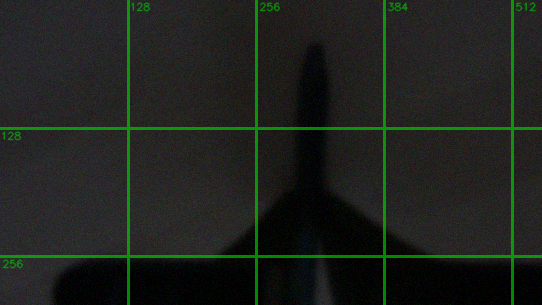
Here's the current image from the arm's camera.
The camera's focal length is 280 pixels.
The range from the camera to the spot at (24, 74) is 7.0cm.
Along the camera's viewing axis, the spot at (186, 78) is 7.0cm out.
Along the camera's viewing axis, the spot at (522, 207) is 8.5cm out.
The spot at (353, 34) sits 6.5cm from the camera.
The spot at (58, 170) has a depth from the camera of 8.1cm.
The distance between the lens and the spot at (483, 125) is 7.5cm.
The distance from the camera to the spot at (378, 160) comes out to 7.9cm.
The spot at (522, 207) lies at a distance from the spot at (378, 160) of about 5.0cm.
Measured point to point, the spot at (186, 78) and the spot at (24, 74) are 4.2cm apart.
